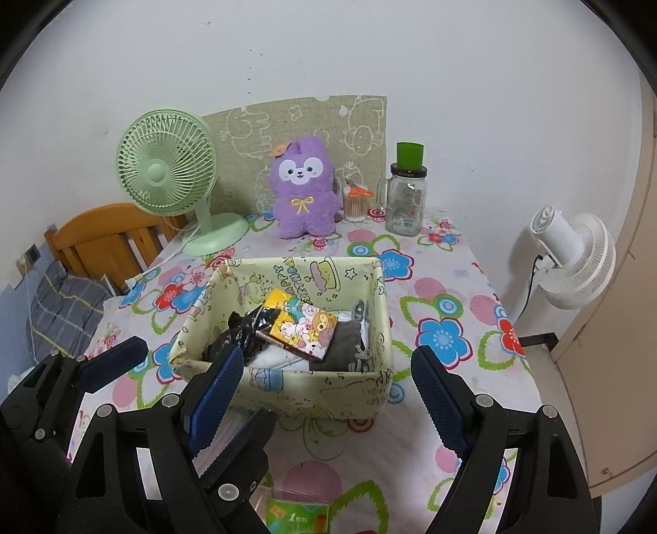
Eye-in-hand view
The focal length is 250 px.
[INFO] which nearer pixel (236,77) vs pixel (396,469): pixel (396,469)
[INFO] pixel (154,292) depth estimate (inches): 16.2
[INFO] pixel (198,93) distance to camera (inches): 16.5
